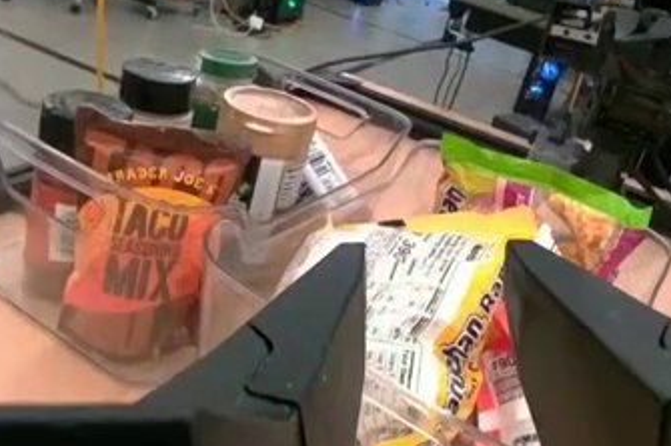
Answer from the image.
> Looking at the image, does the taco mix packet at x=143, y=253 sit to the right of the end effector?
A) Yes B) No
B
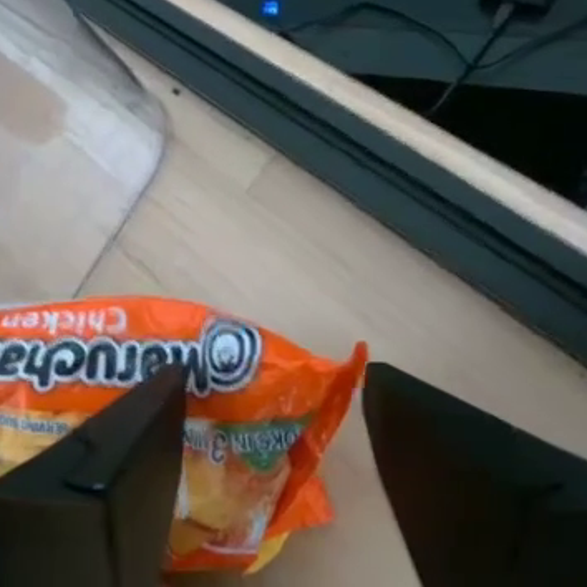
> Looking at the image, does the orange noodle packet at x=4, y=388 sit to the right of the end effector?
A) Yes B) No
B
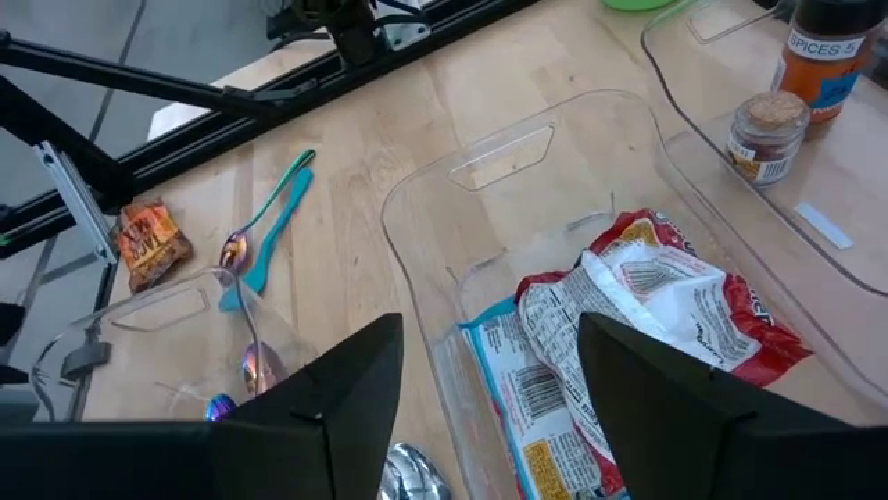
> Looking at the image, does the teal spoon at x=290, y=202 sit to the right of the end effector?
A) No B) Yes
A
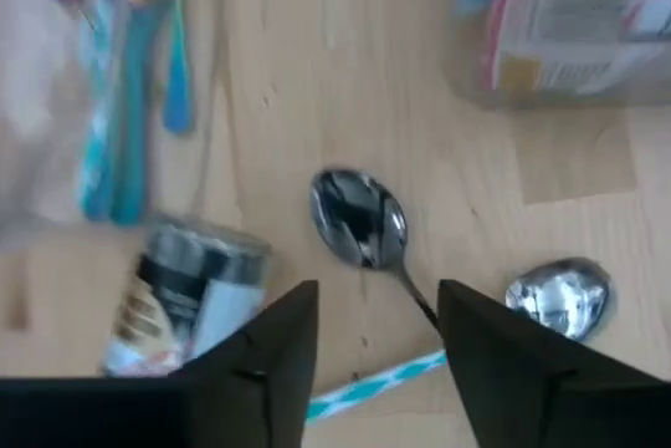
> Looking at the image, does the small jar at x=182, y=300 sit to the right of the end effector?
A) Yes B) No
B
